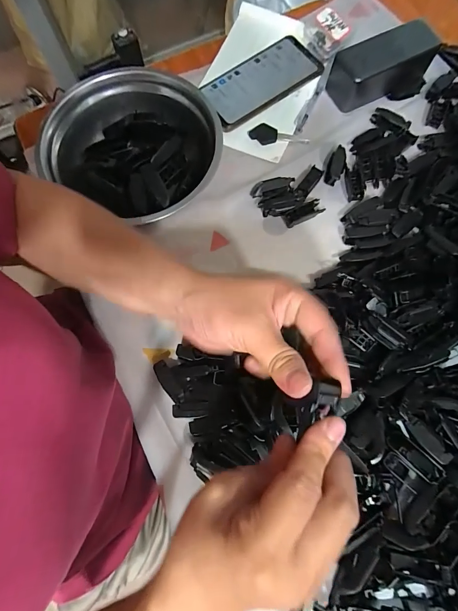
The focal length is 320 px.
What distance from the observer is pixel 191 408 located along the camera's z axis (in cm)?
32.8

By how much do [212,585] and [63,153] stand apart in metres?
0.473

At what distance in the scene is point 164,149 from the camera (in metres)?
0.387

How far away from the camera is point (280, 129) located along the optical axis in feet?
1.393

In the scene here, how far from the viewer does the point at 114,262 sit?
0.791ft

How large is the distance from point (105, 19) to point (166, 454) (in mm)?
1364

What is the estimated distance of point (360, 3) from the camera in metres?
0.460

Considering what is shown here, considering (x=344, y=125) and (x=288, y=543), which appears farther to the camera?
(x=344, y=125)

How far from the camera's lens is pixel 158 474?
1.064ft

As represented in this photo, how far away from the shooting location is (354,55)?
0.408m

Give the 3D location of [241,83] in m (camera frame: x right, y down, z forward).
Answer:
(0.016, -0.298, 0.441)

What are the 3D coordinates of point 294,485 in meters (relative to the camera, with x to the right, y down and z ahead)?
(0.030, 0.084, 0.148)

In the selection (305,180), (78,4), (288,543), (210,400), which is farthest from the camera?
(78,4)

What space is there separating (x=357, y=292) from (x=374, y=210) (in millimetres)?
113

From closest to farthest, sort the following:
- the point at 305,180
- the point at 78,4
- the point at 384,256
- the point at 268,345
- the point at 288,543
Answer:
the point at 288,543 → the point at 268,345 → the point at 384,256 → the point at 305,180 → the point at 78,4

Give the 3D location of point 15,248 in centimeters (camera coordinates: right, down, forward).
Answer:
(-17.8, -4.7, 26.4)

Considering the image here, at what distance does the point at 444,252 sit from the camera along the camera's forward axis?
1.148 feet

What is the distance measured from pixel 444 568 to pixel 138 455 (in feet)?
0.938

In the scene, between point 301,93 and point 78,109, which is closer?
point 78,109

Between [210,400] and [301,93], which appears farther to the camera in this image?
[301,93]

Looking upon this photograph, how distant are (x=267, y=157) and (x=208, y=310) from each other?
294mm

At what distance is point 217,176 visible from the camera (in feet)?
1.356

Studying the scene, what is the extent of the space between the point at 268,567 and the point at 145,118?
453 mm
